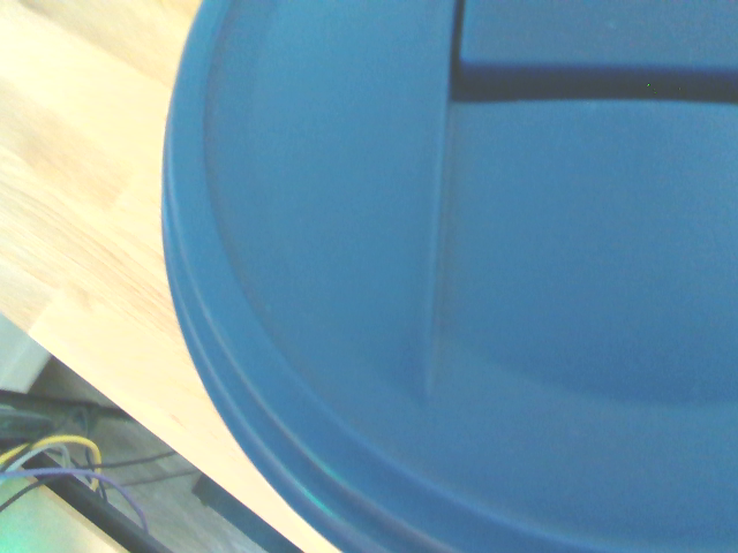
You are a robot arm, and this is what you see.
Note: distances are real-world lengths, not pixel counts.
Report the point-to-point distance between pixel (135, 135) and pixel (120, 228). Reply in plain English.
I get 0.068 metres.

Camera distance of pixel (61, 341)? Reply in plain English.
Close to 0.476 metres.

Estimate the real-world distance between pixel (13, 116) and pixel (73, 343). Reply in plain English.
I get 0.183 metres.

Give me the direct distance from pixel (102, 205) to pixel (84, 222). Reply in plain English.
Best guess: 0.017 metres.

